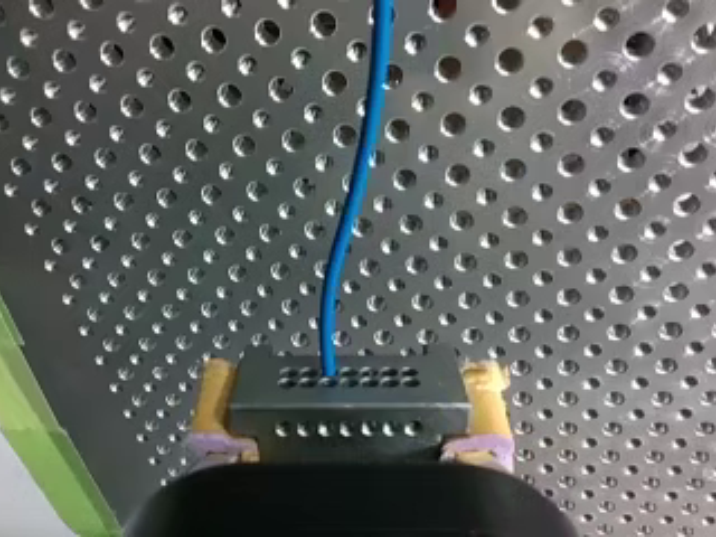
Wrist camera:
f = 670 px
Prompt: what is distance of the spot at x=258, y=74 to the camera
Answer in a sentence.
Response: The camera sees the spot at x=258, y=74 at a depth of 24.4 cm.

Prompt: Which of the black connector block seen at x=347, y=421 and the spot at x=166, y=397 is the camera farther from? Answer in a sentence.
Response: Between the spot at x=166, y=397 and the black connector block seen at x=347, y=421, the one that lies farther from the camera is the spot at x=166, y=397.

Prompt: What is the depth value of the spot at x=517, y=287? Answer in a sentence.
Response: From where the picture was taken, the spot at x=517, y=287 is about 28.1 cm away.

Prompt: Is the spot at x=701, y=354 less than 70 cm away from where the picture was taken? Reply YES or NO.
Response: YES

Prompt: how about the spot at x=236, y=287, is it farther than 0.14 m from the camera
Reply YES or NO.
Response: YES

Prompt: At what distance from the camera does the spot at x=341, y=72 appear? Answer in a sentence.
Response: Seen from the camera, the spot at x=341, y=72 lies at a depth of 23.9 cm.

